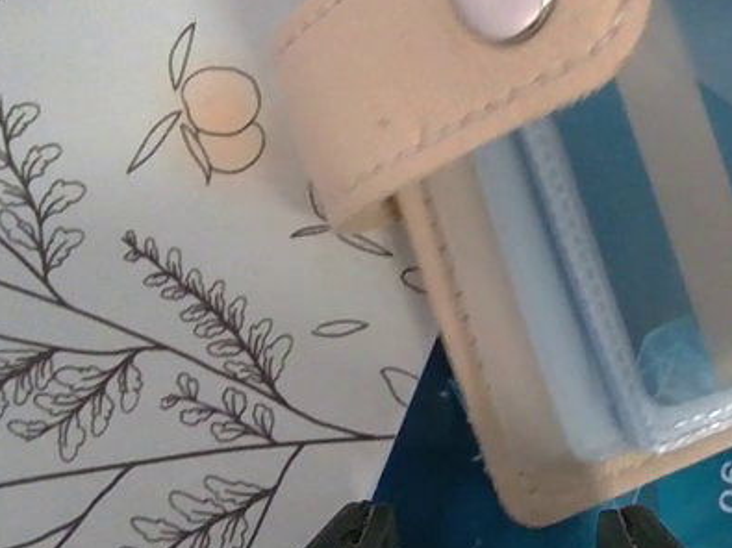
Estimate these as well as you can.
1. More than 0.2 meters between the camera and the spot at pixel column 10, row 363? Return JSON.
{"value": false}
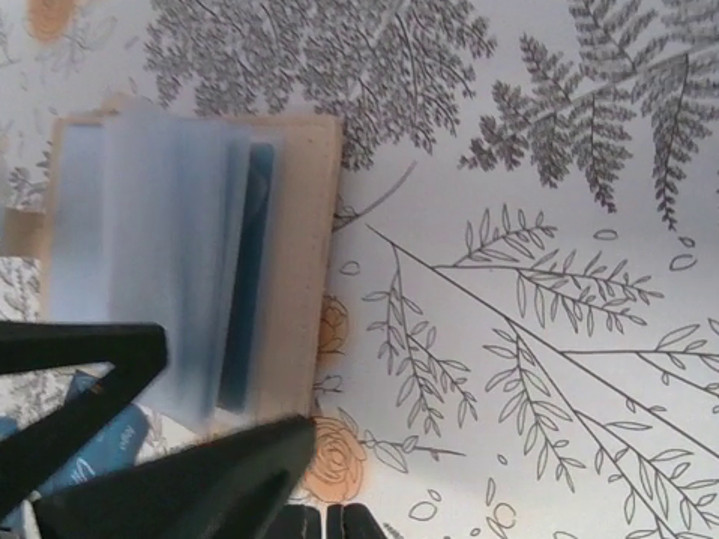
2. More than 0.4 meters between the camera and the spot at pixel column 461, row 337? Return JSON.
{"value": false}
